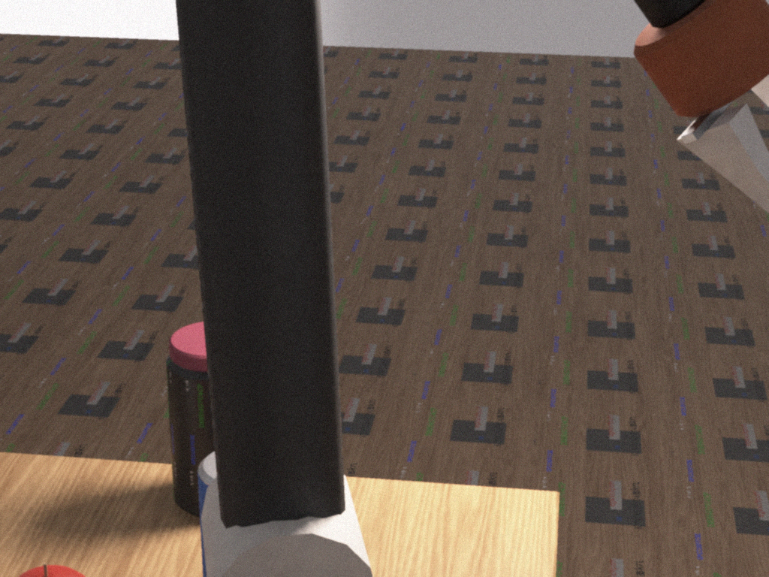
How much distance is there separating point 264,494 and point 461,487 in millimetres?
444

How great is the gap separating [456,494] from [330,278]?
0.479 meters

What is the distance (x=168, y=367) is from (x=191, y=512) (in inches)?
5.11

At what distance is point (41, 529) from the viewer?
1274 millimetres

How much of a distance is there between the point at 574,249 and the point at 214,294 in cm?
295.2

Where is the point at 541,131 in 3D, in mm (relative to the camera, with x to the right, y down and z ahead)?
(485, -485, 4690)

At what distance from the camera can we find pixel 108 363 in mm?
3164

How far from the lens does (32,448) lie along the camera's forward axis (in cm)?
282.7

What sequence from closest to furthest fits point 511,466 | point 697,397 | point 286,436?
point 286,436
point 511,466
point 697,397

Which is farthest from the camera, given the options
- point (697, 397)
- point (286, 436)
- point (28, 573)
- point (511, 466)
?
point (697, 397)

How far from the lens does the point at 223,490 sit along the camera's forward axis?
0.943 metres

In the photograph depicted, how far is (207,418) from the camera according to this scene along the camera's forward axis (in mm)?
1246

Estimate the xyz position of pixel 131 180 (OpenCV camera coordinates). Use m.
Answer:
(-0.705, -0.300, 4.234)

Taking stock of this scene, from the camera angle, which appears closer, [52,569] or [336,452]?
[336,452]

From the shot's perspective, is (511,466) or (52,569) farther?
(511,466)

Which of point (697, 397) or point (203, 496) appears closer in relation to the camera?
point (203, 496)

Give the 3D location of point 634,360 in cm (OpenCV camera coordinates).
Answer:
(52.6, 15.1, 319.5)

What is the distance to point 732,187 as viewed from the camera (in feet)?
13.830

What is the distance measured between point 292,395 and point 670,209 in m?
3.261

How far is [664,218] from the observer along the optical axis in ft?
13.076

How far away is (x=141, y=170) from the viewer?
4312 mm

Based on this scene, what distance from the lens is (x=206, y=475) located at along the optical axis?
1117 millimetres

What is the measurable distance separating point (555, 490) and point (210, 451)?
60.19 inches
